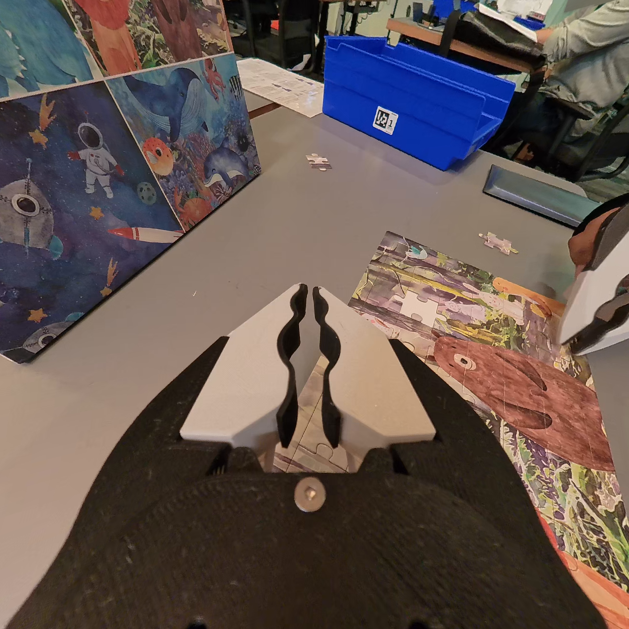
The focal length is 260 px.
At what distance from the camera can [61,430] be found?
145 millimetres

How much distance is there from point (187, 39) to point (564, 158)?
192.4 centimetres

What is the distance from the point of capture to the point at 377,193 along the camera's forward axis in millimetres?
362

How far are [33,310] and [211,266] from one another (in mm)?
116

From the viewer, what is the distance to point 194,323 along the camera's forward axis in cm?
19.7

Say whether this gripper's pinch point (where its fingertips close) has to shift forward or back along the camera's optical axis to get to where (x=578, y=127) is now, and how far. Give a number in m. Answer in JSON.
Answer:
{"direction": "forward", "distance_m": 1.205}

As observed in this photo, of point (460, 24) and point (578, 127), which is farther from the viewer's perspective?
point (578, 127)

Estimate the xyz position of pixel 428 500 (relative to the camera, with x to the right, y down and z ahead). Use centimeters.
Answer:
(2.1, 3.5, 4.9)

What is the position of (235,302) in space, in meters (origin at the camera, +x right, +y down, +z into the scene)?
(-0.064, -0.010, 0.215)

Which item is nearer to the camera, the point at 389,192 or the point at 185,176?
the point at 185,176

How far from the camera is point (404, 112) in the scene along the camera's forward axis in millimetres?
426

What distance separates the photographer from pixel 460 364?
0.215m

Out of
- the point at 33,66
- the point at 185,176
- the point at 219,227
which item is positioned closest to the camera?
the point at 33,66

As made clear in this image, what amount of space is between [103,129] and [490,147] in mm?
1802

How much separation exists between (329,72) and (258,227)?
1.258 ft

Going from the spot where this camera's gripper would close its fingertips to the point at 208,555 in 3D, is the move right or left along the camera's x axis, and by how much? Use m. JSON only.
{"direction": "left", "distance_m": 0.017}

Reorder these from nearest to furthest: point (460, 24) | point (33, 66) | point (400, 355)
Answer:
point (400, 355), point (33, 66), point (460, 24)

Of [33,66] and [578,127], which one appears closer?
[33,66]

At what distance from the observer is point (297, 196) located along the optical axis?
32.3cm

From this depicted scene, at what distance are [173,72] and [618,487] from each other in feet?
1.449

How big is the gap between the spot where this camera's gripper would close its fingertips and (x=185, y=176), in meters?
0.181

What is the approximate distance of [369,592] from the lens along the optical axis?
0.039 metres

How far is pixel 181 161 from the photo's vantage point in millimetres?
231

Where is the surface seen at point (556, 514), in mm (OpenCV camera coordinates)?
(147, 121, 161)

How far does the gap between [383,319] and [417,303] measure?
0.045 m

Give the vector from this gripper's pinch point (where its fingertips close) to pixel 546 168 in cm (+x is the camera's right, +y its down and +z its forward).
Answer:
(129.1, -79.5, 131.4)

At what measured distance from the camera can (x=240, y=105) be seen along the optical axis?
28.0 cm
